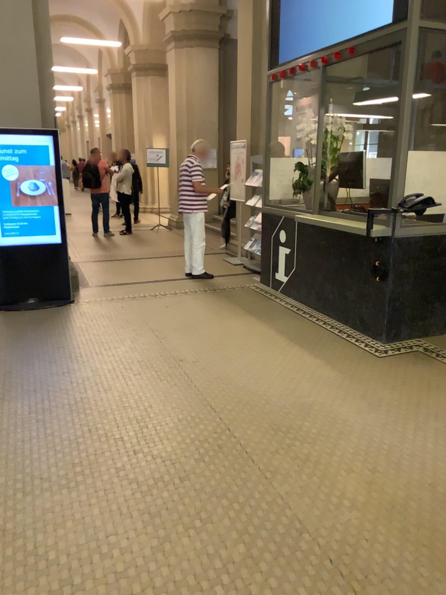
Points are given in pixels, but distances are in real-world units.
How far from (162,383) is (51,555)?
158 centimetres

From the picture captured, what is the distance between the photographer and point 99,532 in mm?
2053

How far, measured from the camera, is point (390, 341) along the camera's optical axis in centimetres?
420

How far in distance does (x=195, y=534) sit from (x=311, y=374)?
1.79 metres

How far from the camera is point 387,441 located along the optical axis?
2.72 meters

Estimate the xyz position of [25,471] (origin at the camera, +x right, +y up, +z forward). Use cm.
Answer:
(-98, -87, 244)

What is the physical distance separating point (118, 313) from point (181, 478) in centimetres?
277

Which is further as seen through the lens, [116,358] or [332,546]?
[116,358]

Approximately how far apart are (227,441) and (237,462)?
0.20 meters

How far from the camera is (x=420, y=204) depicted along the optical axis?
384cm

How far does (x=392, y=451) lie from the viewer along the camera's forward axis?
263 cm

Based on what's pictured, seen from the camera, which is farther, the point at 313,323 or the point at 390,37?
the point at 313,323

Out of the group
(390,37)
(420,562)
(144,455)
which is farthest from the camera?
(390,37)

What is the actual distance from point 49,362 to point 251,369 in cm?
155

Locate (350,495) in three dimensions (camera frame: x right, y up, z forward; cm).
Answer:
(59, -93, 229)

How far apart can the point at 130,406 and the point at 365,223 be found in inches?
93.7

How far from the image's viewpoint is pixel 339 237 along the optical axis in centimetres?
466

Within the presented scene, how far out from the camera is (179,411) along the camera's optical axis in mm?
3055

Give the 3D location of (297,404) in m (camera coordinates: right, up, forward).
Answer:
(0.47, -0.70, 3.15)

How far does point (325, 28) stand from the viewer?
4.53 meters

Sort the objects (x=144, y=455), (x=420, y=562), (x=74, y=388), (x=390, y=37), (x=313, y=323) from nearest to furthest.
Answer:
1. (x=420, y=562)
2. (x=144, y=455)
3. (x=74, y=388)
4. (x=390, y=37)
5. (x=313, y=323)

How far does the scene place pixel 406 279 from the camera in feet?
13.6
